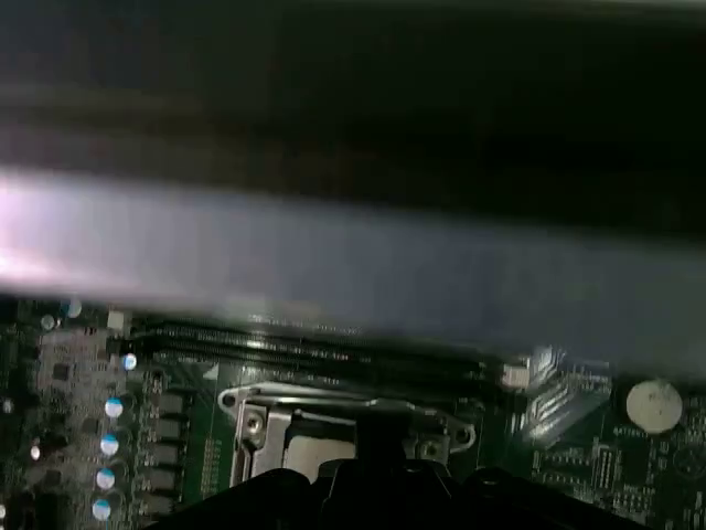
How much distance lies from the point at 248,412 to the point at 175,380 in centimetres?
3.4

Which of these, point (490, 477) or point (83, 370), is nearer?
point (490, 477)

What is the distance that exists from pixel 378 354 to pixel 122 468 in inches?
4.66

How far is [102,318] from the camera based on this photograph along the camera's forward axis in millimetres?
185

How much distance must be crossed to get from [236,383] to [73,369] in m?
0.07

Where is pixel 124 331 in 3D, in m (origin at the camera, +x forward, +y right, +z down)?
(0.167, -0.087, 0.023)

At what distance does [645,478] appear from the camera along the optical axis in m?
0.17

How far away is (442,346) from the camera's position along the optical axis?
0.555ft

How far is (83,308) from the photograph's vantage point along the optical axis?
185 mm

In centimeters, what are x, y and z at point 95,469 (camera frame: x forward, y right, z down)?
(18.5, -10.9, 8.5)

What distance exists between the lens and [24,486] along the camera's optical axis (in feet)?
0.61

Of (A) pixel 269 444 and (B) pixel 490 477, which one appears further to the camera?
(A) pixel 269 444

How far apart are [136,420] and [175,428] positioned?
0.02m

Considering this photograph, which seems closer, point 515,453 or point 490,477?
point 490,477

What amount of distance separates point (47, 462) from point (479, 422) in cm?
18.3

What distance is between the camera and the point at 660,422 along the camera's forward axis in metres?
0.16

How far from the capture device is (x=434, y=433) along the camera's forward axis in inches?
6.65

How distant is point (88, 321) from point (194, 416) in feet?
0.20

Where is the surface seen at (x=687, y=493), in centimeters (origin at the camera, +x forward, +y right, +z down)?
(16.5, 12.8, 8.4)

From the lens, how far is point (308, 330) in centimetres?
17.6

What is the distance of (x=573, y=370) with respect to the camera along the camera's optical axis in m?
0.17
